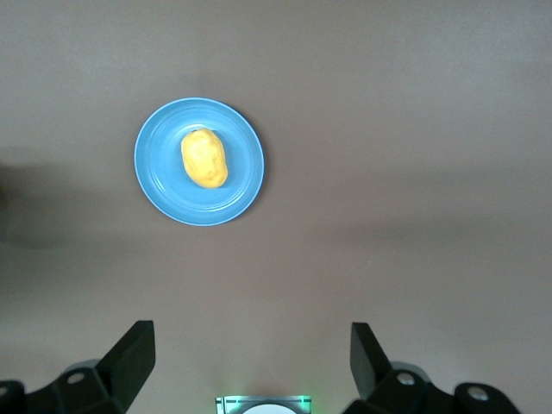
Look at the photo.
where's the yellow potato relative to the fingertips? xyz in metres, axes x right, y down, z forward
(-0.096, -0.130, 0.316)
